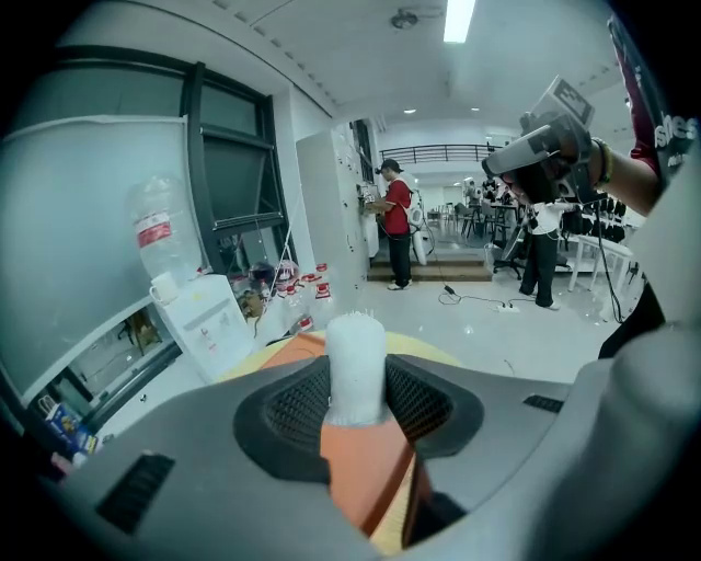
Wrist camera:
Is the separation between the point at (352, 198) and the camera under 1m? Answer yes or no.
Answer: no
Can you tell how far the point at (479, 238) is from the camera? Use a full sentence.
Answer: Relative to the camera, the point at (479, 238) sits at a depth of 3.03m.
How far is the point at (279, 254) from me, looking through this camera? Use a full sentence.
Answer: Measured from the camera, the point at (279, 254) is 1.92m away.
Checking: how far is the point at (394, 245) from my camera right now? Use a full sentence.
Answer: The z-distance from the camera to the point at (394, 245) is 1.87m.
Estimate the distance that separates the point at (279, 254) and the point at (479, 238). Use a full sentence.
Answer: As the crow flies, the point at (279, 254) to the point at (479, 238) is 3.83m.
